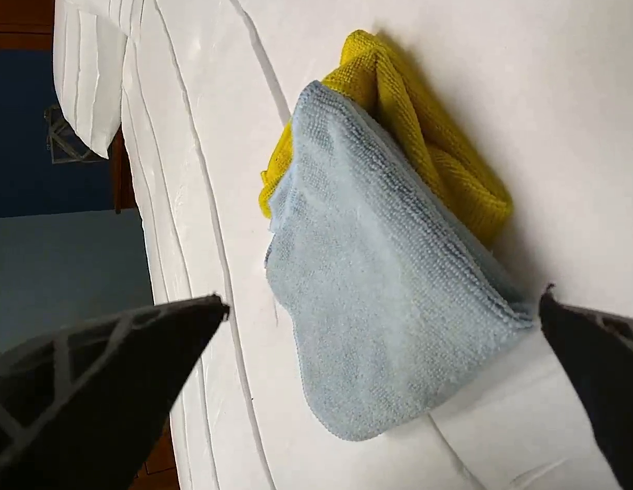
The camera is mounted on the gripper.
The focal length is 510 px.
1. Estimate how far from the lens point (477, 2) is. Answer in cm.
Roughly 19.2 centimetres
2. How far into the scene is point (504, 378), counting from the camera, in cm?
Roughly 20.2 centimetres
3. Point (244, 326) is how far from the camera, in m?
Roughly 0.520 metres
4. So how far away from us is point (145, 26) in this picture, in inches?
Roughly 43.8 inches
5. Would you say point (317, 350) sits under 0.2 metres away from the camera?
Nope
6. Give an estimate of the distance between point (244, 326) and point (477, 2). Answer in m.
Roughly 0.400 metres
